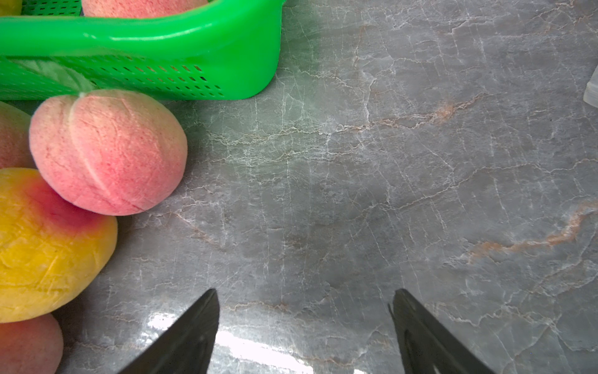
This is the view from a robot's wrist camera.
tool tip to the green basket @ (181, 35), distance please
11.7cm
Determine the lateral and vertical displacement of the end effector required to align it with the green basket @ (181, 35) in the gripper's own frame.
Left by 5.0cm, then up by 9.9cm
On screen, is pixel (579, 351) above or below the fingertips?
Below
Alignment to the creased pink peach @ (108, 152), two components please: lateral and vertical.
Left by 10.3cm, then up by 5.2cm
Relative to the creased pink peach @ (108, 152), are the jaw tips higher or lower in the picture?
Lower
